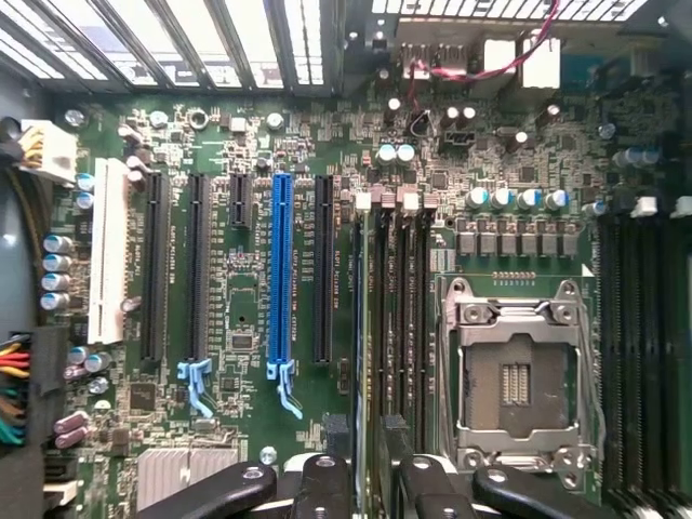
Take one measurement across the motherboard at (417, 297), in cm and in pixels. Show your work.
Actual size ≈ 31.6 cm
Edge pixels: (44, 307), (683, 291)
Size in pixels = √((683 - 44)² + (307 - 291)²) = 639 px
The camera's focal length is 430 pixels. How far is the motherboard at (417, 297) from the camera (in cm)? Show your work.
Distance = focal length · actual size / size in pixels = 430 · 31.6 / 639 = 21.3 cm
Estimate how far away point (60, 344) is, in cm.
19.7
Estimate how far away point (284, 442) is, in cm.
20.7
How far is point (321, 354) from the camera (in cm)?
20.4
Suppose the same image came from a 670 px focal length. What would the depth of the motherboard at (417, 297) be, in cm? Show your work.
Distance = focal length · actual size / size in pixels = 670 · 31.6 / 639 = 33.1 cm
